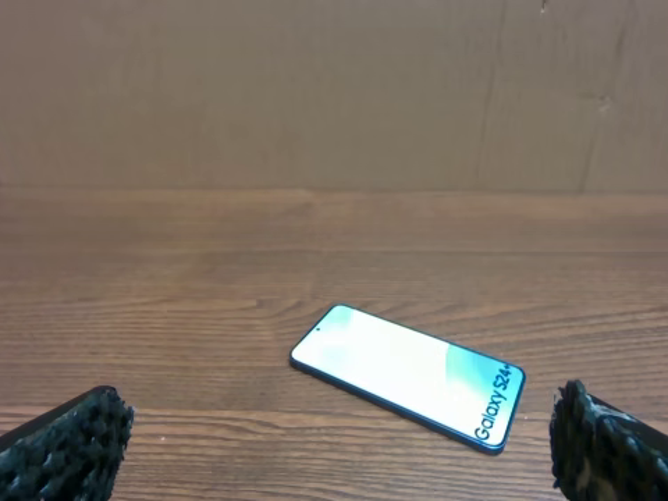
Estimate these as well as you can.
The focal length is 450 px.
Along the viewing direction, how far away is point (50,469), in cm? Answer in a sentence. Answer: Its depth is about 7.5 centimeters.
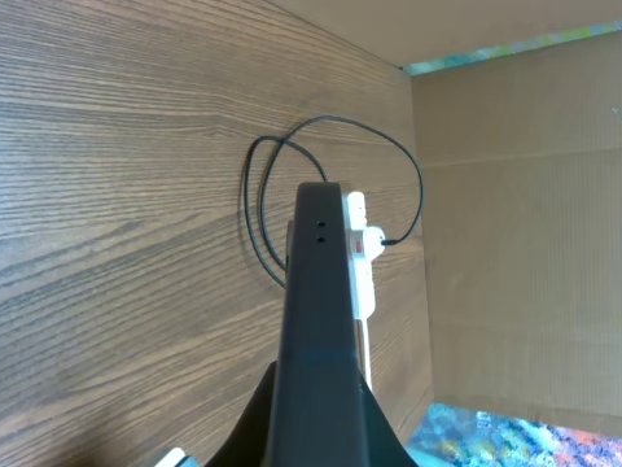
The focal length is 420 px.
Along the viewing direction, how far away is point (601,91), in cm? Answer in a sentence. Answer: Its depth is about 77.9 centimeters.
